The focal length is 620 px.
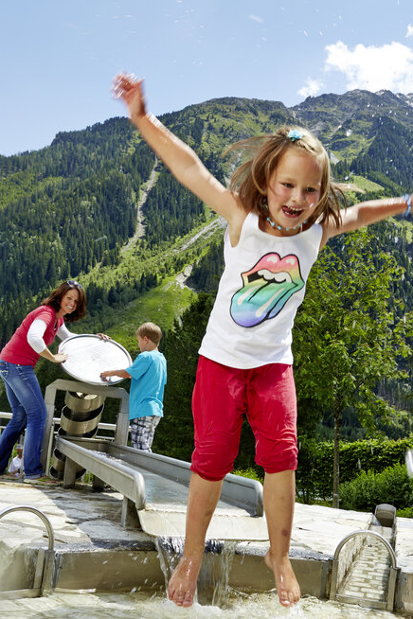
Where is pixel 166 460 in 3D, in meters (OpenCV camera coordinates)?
(-0.34, 1.26, 5.12)

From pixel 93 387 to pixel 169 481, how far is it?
2674 millimetres

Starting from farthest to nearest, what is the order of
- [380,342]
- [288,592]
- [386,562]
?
[380,342] > [386,562] > [288,592]

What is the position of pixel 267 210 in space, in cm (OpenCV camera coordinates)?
(27, -43, 280)

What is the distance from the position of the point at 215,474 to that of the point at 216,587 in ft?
2.51

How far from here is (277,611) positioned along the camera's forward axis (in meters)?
2.65

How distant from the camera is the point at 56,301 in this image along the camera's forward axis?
7044 millimetres

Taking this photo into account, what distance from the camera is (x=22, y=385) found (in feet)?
21.7

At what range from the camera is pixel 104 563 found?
300 centimetres

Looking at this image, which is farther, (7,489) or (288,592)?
(7,489)

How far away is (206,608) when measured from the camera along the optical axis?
2690mm

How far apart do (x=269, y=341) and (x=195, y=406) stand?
0.45m

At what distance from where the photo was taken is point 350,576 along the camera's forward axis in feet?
12.1

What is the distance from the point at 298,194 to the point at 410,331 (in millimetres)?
12968

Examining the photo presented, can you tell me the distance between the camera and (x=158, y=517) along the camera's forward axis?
120 inches

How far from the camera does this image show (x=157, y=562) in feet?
10.3

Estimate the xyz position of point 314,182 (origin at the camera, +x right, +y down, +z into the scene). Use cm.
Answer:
(46, -54, 273)

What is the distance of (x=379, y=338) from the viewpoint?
46.9ft

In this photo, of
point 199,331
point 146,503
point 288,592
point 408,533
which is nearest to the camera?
point 288,592

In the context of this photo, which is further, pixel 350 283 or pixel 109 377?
pixel 350 283

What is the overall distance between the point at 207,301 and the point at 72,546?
1242 inches

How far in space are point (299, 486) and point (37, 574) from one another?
19409mm

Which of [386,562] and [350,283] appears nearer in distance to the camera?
[386,562]
